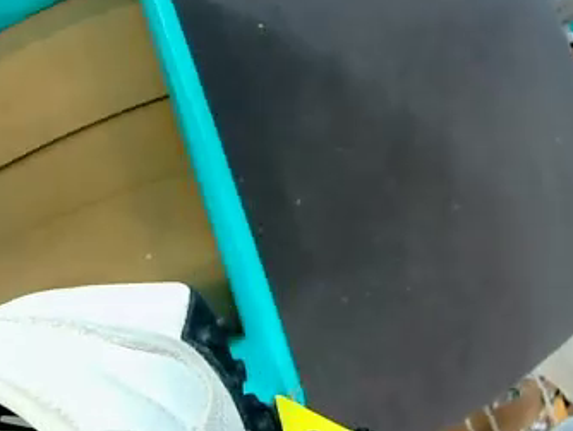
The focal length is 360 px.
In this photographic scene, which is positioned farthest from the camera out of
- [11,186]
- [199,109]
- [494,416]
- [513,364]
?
[494,416]

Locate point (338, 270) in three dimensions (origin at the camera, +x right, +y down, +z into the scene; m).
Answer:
(0.048, 0.049, 0.324)

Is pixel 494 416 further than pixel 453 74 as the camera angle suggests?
Yes

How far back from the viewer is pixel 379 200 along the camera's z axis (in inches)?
13.17

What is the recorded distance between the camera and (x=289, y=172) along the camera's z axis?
1.027 feet

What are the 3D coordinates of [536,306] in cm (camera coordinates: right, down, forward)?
(34.5, 10.9, 39.9)

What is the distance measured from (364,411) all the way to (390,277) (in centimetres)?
14.4

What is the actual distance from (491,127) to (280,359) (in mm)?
367

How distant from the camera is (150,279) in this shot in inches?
10.99

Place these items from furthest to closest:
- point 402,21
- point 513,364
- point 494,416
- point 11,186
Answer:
1. point 494,416
2. point 513,364
3. point 402,21
4. point 11,186

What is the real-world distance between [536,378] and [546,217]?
1565mm

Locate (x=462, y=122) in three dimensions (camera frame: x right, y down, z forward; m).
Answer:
(0.196, -0.106, 0.361)

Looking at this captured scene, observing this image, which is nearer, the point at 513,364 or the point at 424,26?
the point at 424,26

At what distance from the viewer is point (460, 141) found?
360mm

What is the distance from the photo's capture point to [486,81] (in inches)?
14.71

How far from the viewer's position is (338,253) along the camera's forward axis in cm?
32.4

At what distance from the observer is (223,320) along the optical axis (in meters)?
0.295

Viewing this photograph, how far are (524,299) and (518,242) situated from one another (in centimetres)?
7.6

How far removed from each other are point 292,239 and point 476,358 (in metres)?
0.275

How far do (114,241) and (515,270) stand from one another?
17.48 inches

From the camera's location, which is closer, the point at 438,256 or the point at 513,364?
the point at 438,256

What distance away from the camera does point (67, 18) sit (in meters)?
0.258

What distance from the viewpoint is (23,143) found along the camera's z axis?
25.0 cm
